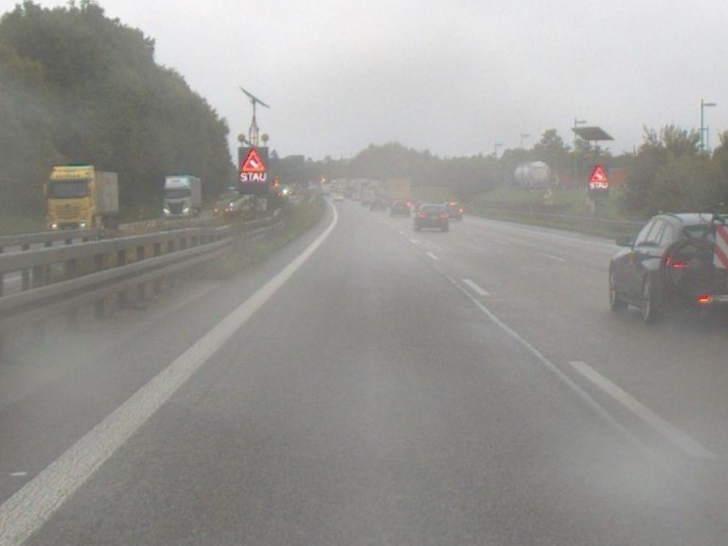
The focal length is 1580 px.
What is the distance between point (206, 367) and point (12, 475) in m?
6.04

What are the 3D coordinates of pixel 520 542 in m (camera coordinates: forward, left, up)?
(7.42, -0.73, -1.19)

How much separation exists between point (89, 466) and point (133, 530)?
6.56 feet

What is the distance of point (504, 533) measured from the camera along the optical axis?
7.62 metres

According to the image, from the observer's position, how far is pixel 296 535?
295 inches

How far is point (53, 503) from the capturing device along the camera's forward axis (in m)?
8.31

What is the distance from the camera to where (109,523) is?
7.74 m

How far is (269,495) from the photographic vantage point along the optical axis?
8521 millimetres

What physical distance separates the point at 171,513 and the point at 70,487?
100cm

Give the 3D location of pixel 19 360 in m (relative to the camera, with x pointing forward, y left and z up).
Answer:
(15.85, 3.41, -0.82)

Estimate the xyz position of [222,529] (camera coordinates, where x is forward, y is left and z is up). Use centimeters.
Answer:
(754, 66, -115)

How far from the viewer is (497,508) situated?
8.14m

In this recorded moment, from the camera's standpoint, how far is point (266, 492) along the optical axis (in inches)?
338

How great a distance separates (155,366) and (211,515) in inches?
287

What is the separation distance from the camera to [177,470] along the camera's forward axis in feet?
30.7

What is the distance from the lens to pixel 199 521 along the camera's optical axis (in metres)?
7.86

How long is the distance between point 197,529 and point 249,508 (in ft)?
1.84
